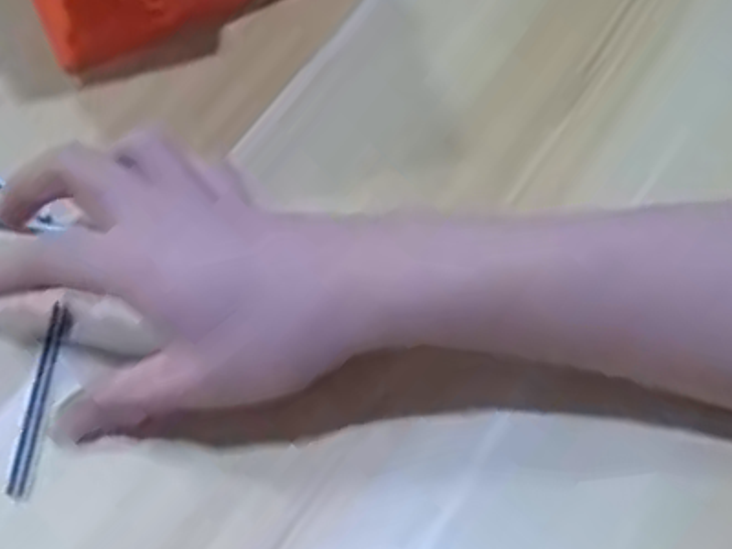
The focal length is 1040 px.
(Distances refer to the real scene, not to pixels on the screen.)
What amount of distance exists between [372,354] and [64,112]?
0.218 meters

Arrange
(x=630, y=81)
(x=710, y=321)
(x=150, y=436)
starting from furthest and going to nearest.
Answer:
(x=630, y=81)
(x=150, y=436)
(x=710, y=321)

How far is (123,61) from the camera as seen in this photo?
0.509 m

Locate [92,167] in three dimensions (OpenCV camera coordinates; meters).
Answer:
(-0.102, -0.040, 0.392)

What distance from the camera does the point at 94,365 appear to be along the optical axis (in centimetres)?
41.2

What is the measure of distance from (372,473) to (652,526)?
97 mm

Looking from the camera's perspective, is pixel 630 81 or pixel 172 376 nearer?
pixel 172 376

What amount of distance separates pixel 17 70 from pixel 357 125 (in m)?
0.172

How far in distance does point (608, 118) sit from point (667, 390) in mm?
178

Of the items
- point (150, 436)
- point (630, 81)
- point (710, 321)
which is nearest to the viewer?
point (710, 321)

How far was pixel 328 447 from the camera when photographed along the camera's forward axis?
36.8 cm

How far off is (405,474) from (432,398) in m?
0.032

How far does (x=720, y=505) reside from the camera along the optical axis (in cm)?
35.4

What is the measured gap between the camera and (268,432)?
0.376 meters

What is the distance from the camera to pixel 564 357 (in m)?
0.364

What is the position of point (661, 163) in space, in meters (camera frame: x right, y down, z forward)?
(0.141, -0.053, 0.492)

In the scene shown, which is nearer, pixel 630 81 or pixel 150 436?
pixel 150 436

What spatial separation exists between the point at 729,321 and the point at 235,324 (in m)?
0.170

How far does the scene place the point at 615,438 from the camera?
36.8 cm

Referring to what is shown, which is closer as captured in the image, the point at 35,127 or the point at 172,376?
the point at 172,376

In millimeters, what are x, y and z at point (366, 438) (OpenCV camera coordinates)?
(0, 58, 367)

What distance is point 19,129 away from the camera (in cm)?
49.9

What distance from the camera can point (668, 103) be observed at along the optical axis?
483 millimetres
